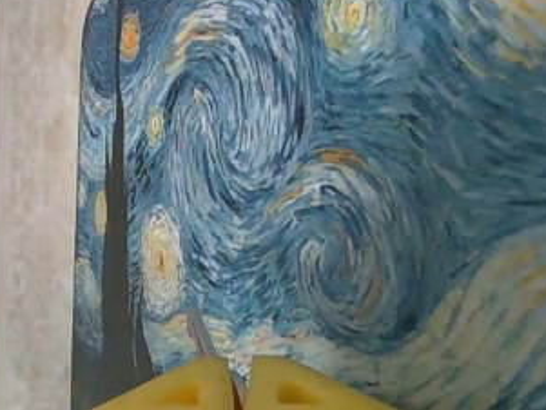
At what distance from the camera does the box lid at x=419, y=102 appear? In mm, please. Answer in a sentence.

Seen from the camera, the box lid at x=419, y=102 lies at a depth of 90 millimeters.

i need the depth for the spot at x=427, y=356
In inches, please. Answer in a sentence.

Seen from the camera, the spot at x=427, y=356 lies at a depth of 3.5 inches.

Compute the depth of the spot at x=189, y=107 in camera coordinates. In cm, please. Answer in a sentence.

Looking through the camera, the spot at x=189, y=107 is about 14.7 centimeters away.

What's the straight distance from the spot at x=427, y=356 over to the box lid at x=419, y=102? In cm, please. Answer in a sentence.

Measured in 3D, the distance from the spot at x=427, y=356 to the box lid at x=419, y=102 is 3.1 centimeters.

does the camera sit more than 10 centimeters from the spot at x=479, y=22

No.

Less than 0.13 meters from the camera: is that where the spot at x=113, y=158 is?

No.

